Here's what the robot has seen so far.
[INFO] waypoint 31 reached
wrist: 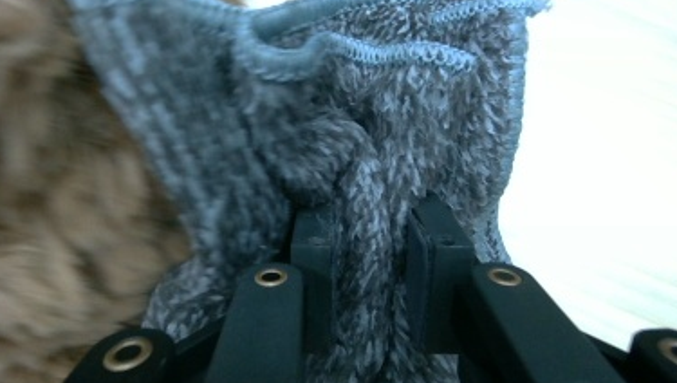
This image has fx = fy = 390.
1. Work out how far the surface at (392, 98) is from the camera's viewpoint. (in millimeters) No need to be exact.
about 96 millimeters
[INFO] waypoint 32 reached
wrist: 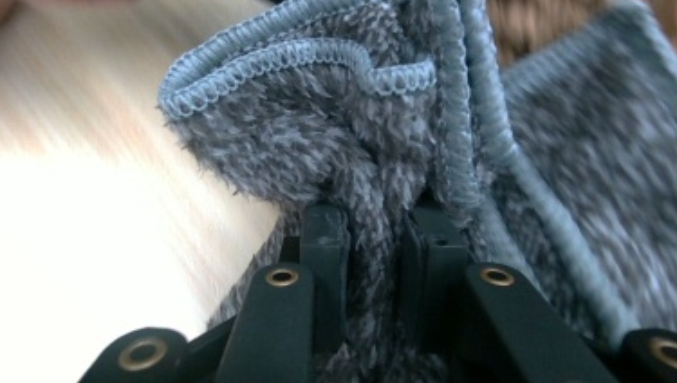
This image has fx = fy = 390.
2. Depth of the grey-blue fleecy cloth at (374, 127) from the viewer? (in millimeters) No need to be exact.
about 89 millimeters
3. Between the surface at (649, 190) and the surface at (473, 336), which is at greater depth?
the surface at (649, 190)
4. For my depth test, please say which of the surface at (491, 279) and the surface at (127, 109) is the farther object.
the surface at (127, 109)
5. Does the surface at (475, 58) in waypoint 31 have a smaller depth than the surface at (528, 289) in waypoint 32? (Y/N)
N
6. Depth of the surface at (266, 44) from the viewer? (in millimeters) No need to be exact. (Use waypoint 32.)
about 91 millimeters
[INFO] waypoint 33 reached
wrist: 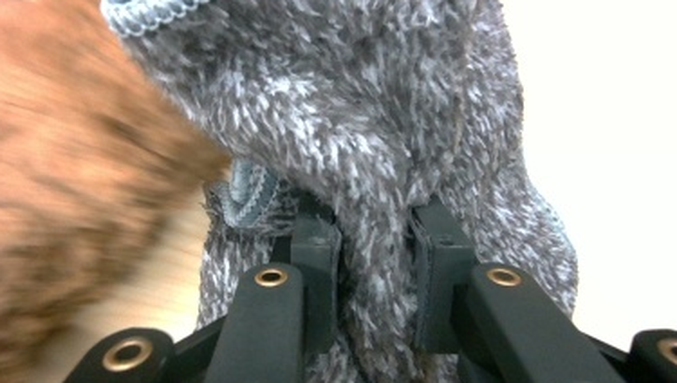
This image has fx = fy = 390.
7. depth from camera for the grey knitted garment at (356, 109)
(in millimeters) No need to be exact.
about 89 millimeters
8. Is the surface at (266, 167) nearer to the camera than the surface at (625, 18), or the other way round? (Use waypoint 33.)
the surface at (266, 167)
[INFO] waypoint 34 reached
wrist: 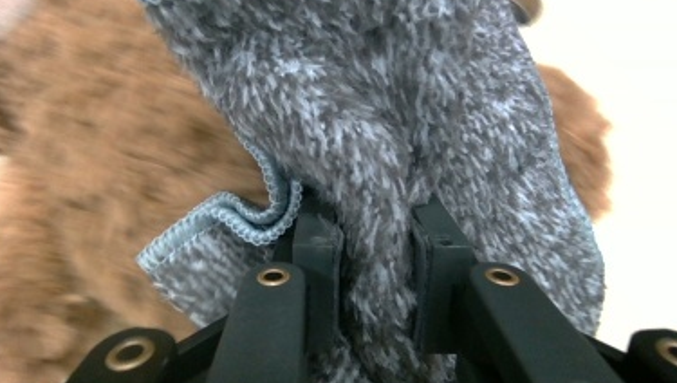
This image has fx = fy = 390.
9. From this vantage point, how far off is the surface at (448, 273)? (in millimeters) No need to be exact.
about 77 millimeters
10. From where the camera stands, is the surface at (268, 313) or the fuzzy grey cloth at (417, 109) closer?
the surface at (268, 313)
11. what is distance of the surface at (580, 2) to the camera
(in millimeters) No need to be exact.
about 269 millimeters
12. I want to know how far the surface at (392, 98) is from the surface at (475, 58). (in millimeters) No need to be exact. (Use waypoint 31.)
about 24 millimeters
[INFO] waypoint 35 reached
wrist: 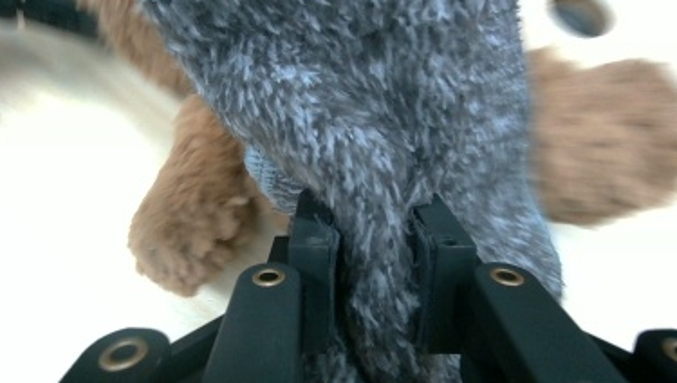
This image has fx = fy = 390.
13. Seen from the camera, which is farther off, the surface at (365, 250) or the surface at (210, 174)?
the surface at (210, 174)
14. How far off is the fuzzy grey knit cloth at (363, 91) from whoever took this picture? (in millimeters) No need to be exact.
about 89 millimeters
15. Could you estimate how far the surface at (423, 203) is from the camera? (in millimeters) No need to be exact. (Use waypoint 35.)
about 92 millimeters
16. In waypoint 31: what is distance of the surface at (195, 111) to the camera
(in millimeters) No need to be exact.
about 88 millimeters
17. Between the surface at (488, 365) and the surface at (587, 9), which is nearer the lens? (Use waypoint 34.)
the surface at (488, 365)
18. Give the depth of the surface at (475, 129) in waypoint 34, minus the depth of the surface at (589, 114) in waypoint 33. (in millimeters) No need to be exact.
-87 millimeters
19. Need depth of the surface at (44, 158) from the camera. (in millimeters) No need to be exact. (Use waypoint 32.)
about 133 millimeters
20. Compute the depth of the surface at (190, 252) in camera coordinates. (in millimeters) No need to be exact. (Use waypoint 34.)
about 98 millimeters
